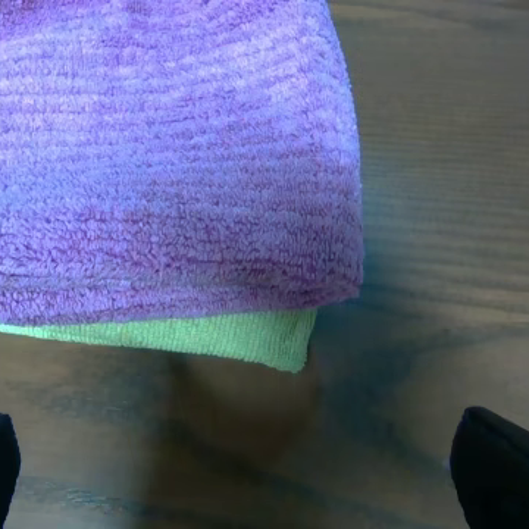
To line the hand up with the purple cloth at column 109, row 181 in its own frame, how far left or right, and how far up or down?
35 mm left, 31 mm up
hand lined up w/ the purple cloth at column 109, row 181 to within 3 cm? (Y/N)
N
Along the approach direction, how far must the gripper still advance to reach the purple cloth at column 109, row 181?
73 mm
